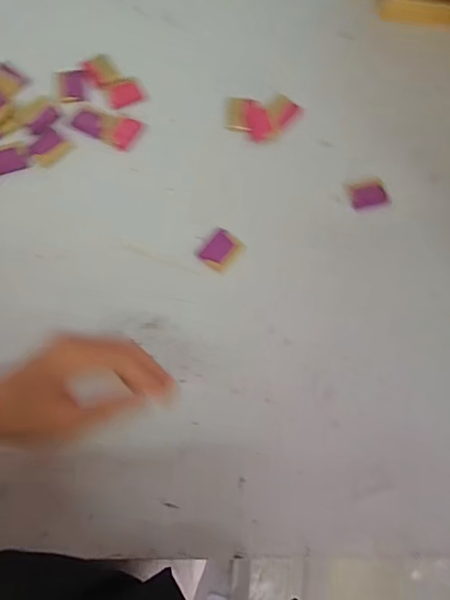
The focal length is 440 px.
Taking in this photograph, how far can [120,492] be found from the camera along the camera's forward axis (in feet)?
1.25

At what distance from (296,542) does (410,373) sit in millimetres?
203

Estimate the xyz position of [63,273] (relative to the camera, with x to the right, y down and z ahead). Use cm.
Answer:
(-16.7, -2.7, 45.9)

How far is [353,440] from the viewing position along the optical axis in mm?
405

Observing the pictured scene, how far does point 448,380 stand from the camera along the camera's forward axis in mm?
431

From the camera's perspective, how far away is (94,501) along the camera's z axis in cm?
37.6

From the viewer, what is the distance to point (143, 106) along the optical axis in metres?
0.50

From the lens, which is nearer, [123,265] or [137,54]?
[123,265]

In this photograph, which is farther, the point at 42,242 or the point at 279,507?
the point at 42,242

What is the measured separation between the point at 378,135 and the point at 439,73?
0.337ft

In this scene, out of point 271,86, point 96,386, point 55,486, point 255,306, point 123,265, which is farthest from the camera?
point 271,86

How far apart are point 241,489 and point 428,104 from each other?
17.69 inches

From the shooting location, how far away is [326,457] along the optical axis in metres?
0.40

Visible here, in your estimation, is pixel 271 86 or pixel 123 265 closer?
pixel 123 265

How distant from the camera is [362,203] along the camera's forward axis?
477 mm

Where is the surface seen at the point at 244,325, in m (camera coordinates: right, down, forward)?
(0.018, 0.024, 0.421)

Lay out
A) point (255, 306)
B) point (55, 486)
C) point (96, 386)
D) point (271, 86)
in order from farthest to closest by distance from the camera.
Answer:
point (271, 86)
point (255, 306)
point (55, 486)
point (96, 386)

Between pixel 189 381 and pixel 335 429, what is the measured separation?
0.14 meters

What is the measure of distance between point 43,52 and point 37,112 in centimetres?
9.0

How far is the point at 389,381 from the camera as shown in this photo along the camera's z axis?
476 millimetres

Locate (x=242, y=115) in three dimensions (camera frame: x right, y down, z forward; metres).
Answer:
(0.020, -0.205, 0.495)

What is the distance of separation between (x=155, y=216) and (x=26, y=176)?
0.460ft

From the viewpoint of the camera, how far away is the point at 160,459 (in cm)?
38.9
